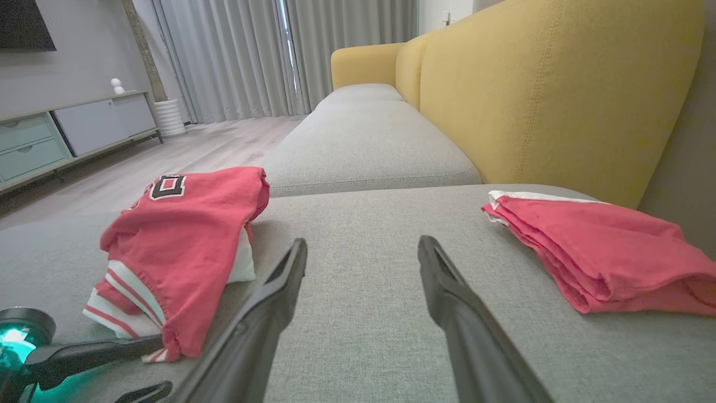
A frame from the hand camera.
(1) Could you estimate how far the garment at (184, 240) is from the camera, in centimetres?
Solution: about 22.0 centimetres
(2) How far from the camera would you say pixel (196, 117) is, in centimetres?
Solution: about 361.6 centimetres
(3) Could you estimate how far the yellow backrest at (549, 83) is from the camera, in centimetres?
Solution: about 46.2 centimetres
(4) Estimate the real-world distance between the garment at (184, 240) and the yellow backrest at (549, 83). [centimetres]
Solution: about 58.5 centimetres
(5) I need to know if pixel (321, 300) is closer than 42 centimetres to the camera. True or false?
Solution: true
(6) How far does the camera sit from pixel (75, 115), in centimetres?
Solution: about 183.8 centimetres
